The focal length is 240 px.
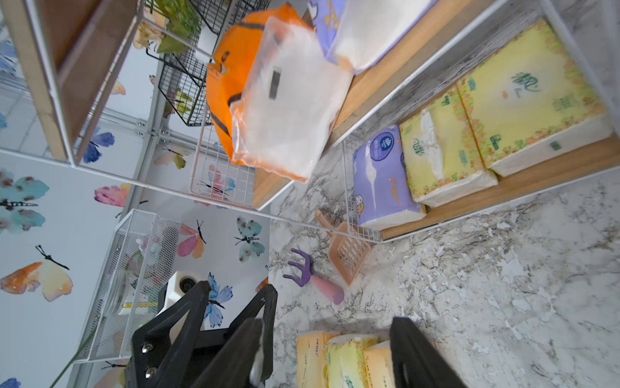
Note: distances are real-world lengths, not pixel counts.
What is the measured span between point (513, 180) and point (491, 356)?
0.622 ft

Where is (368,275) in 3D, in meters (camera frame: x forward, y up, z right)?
(0.438, -0.137, 0.108)

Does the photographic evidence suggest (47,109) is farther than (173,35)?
No

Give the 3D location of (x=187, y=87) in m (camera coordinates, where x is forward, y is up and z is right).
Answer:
(0.668, 0.265, -0.326)

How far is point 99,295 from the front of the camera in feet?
1.76

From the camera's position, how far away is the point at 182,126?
786mm

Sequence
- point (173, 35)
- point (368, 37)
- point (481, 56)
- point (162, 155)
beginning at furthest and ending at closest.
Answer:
point (162, 155) → point (173, 35) → point (481, 56) → point (368, 37)

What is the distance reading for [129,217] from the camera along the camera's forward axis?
544mm

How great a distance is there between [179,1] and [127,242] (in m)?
0.50

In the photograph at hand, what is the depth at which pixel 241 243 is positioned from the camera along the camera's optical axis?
832 millimetres

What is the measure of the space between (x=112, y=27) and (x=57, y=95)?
0.11 metres

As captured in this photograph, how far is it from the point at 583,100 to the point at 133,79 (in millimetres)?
840

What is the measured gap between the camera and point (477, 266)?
0.974 feet

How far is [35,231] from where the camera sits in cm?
57.7

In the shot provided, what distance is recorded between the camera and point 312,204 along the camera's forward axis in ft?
2.10

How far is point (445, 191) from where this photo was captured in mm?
301

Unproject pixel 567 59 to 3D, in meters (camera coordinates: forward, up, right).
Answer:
(0.218, 0.117, 0.242)

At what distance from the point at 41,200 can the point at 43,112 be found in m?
0.63

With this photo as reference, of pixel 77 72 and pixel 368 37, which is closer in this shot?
pixel 368 37

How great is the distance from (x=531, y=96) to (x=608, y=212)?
0.12 m

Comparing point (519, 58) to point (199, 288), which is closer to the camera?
point (199, 288)

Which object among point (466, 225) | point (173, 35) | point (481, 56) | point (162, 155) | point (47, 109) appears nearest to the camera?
point (47, 109)

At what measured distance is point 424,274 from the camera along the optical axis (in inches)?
13.85
